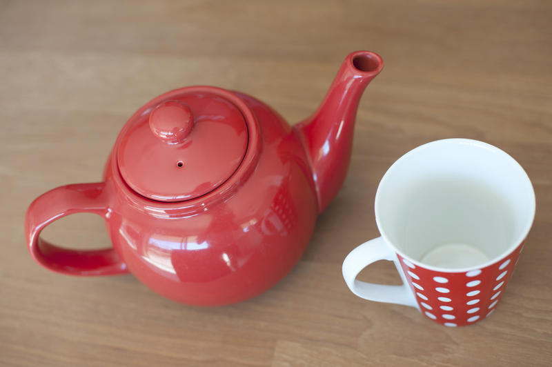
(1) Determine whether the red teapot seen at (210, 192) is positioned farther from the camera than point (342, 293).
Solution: Nope.
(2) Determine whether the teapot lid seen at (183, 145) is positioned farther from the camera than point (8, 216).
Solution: Nope.
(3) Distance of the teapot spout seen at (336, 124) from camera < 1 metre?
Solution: Yep.
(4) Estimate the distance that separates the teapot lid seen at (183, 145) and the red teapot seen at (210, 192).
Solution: 0.032 metres.
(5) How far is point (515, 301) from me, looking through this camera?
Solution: 0.497 metres.
